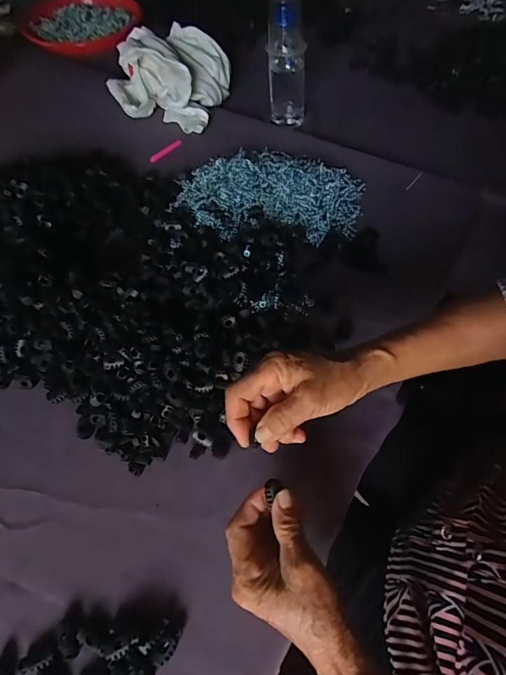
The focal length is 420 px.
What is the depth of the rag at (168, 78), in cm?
71.9
